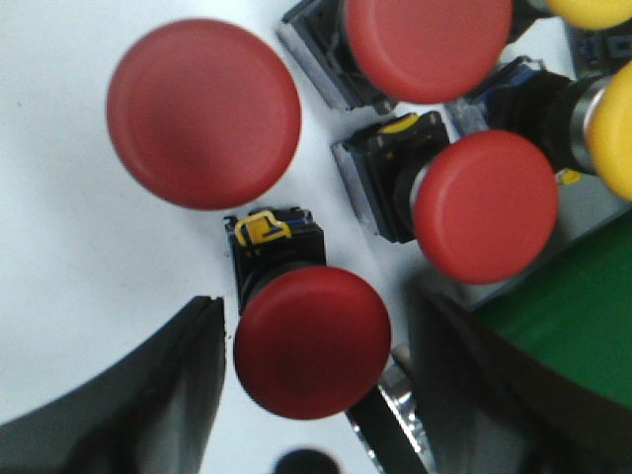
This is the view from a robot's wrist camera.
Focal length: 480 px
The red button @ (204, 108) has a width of 3.7 centimeters.
